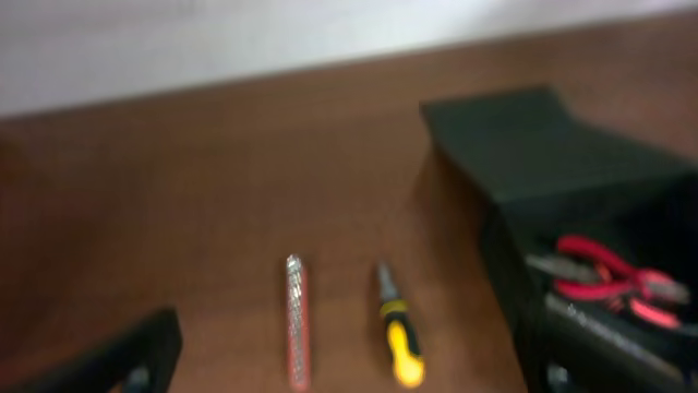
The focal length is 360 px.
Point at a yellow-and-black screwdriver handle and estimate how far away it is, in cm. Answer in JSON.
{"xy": [408, 361], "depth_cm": 29.3}
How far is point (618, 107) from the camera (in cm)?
49.8
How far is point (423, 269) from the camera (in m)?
0.378
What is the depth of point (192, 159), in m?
0.507
